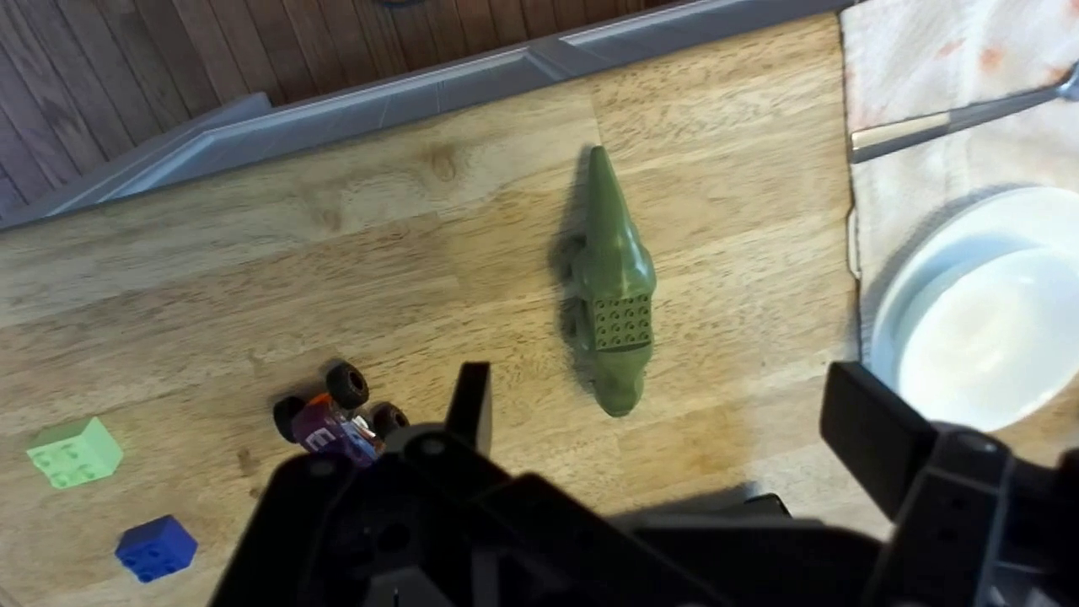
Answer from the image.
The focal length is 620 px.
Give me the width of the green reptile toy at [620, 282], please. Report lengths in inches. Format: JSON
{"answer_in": 1.8}
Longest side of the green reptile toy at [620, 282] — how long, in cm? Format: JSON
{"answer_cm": 14.7}
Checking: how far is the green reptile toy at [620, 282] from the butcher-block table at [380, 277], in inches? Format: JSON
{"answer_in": 5.5}
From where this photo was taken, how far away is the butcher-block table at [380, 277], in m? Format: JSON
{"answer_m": 0.359}
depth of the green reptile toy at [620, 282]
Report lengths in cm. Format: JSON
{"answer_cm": 32.1}
